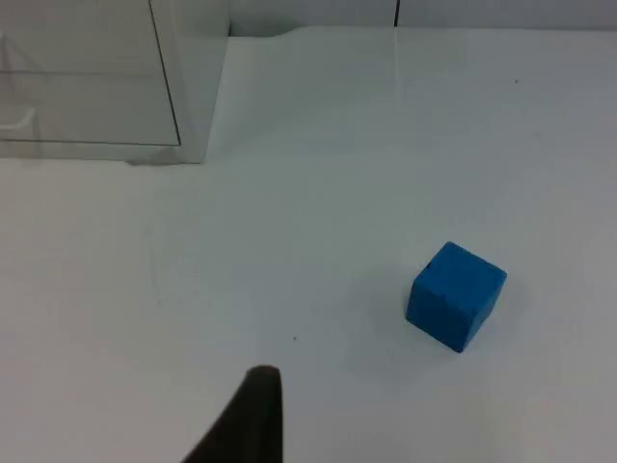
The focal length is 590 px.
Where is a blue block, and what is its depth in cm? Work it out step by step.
Location: (455, 294)
Endpoints: (428, 333), (477, 256)
Size in pixels = √((477 - 428)² + (333 - 256)²) = 91 px
Physical size ≈ 6.8 cm
Depth = focal length × physical size / size in pixels = 590 × 6.8 / 91 = 44.1 cm
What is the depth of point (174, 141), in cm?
54.5
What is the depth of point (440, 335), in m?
0.433
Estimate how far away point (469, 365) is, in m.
0.427
